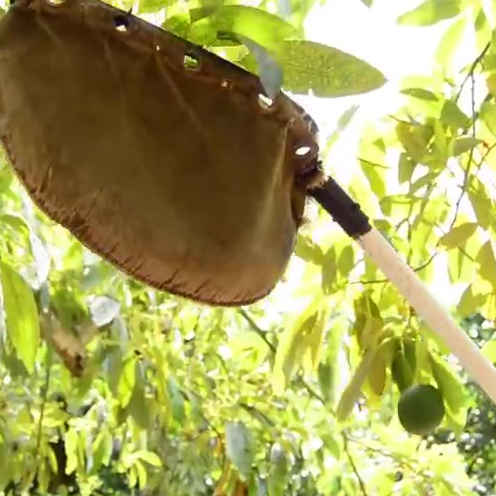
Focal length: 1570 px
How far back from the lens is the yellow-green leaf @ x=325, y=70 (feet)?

Roughly 5.7 feet.

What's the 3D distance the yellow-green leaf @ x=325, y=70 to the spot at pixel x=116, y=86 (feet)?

0.8 feet

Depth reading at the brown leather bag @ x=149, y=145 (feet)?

5.4 feet or so.

